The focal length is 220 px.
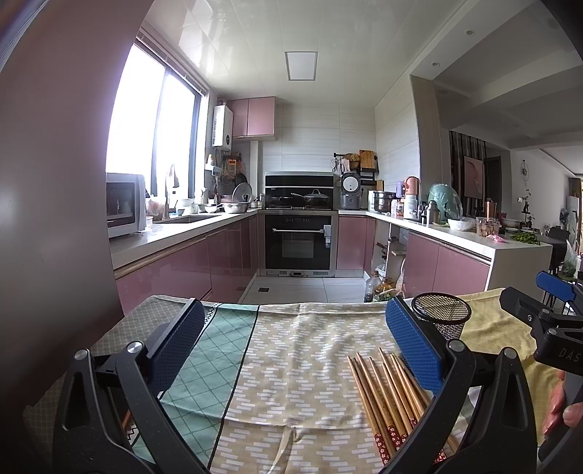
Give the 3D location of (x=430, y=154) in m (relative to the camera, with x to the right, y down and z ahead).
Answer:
(1.234, -0.737, 1.674)

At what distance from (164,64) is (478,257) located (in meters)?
2.517

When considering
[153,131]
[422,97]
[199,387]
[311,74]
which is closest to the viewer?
[199,387]

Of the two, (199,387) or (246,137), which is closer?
(199,387)

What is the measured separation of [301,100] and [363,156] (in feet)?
3.772

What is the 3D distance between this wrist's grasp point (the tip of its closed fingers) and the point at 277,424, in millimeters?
167

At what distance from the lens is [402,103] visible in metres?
1.839

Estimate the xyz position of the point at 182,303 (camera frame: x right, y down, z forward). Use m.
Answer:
(-0.240, 0.146, 0.424)

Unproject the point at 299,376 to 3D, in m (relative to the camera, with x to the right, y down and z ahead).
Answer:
(0.007, 0.184, 0.253)

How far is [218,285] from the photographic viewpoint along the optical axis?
1337 millimetres

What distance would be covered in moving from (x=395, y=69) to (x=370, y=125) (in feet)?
3.893

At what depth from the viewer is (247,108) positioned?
2566 mm

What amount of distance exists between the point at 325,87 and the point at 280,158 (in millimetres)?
1141

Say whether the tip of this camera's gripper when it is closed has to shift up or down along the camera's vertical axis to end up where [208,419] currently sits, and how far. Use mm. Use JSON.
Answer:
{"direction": "down", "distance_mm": 162}

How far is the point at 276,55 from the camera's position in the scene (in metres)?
1.579

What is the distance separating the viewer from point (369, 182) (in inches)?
113.34

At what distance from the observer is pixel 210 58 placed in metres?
1.519

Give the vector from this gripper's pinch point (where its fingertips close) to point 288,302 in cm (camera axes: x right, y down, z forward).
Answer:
(-5.0, 57.6, 186.6)

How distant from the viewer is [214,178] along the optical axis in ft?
7.920

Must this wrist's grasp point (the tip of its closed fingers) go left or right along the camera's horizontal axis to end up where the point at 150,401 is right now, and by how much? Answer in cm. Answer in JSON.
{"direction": "left", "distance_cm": 3.8}

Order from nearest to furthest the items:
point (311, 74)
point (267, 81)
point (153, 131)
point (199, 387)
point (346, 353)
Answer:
point (199, 387) → point (346, 353) → point (153, 131) → point (311, 74) → point (267, 81)

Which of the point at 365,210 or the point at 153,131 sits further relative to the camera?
the point at 365,210

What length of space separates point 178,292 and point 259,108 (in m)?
2.568

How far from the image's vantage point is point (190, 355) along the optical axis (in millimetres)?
273

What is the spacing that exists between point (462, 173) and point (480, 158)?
60.8 centimetres

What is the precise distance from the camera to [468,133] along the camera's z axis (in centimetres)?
269.7

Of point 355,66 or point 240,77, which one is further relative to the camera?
point 240,77
